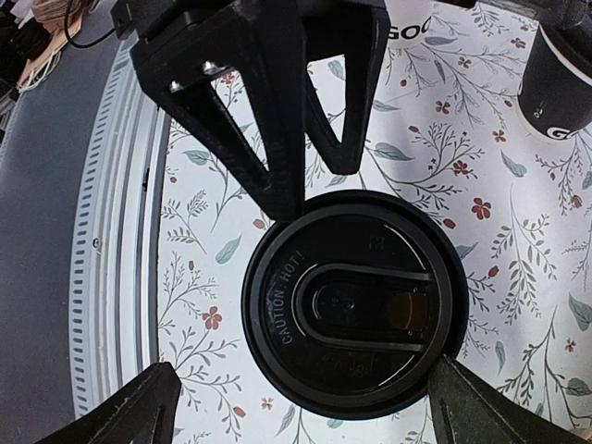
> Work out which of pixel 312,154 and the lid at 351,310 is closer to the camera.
the lid at 351,310
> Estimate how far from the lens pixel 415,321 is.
9.9 cm
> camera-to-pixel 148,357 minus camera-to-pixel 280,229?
13.0 cm
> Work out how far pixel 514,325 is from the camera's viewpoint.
18.2 cm
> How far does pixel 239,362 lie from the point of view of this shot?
22.6 cm
